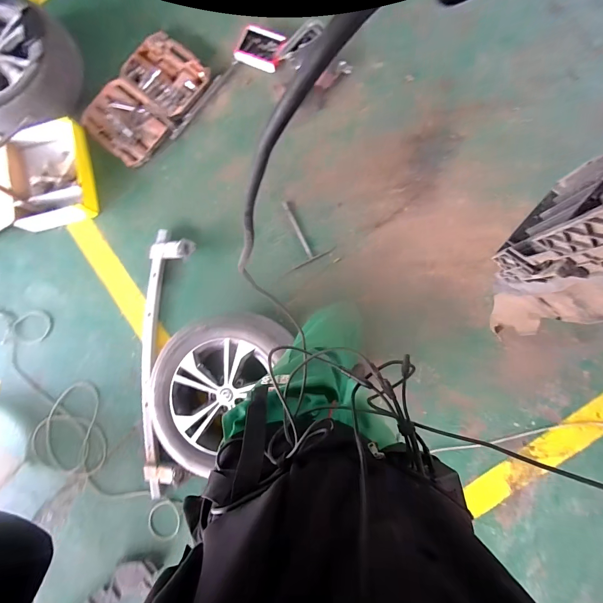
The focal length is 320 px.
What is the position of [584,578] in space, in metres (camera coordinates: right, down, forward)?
(1.063, 1.042, 1.201)

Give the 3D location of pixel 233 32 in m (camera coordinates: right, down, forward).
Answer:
(-0.315, -1.243, 1.476)

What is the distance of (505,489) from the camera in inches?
48.77

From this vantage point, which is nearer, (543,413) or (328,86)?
(543,413)

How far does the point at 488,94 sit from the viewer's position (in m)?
1.28

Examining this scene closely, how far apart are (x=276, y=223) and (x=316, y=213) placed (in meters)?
0.19

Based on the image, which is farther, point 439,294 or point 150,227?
point 150,227

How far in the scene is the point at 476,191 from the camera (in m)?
1.32

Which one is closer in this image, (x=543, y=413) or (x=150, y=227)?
(x=543, y=413)

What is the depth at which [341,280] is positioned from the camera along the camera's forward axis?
1381mm

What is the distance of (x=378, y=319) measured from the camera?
1354mm

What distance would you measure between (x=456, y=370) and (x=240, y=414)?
1078 millimetres

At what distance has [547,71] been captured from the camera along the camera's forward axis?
3.909 feet

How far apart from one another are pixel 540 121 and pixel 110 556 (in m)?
2.42

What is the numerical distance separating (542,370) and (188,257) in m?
1.53

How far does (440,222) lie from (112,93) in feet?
5.25

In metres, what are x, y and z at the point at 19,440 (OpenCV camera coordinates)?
(-1.202, 0.594, 1.363)

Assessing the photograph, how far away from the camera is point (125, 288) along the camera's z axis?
1445 mm

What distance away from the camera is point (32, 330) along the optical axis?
1.42 meters

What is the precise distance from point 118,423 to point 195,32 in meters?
1.80

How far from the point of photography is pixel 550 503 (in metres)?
1.23
